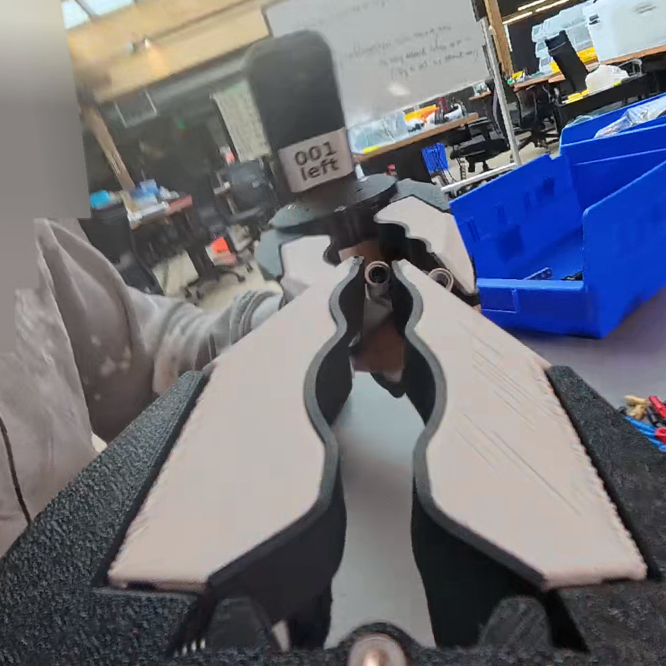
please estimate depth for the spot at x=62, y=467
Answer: ~12.5 inches
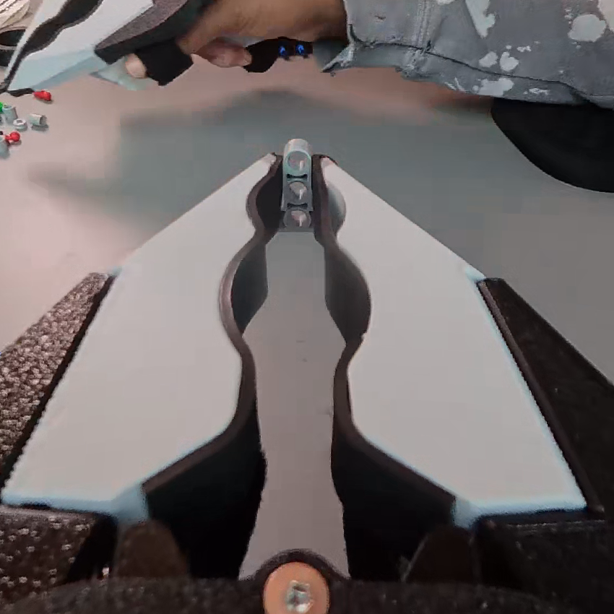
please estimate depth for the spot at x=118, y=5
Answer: ~11.2 inches
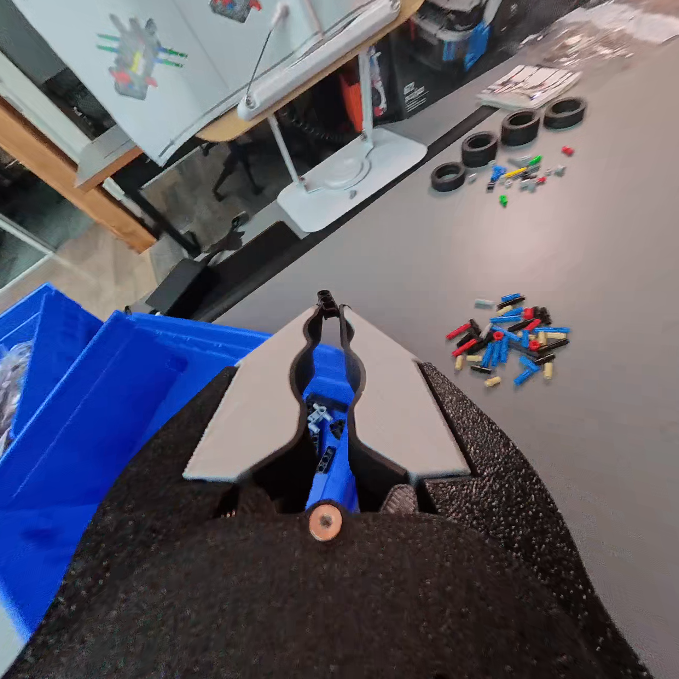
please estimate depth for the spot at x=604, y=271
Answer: ~9.8 inches
